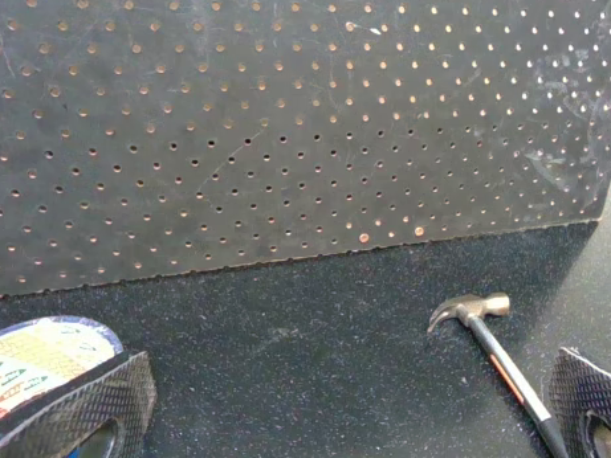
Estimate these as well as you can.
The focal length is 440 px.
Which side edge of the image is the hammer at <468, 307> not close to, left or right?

Left

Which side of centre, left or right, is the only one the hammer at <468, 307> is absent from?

Left

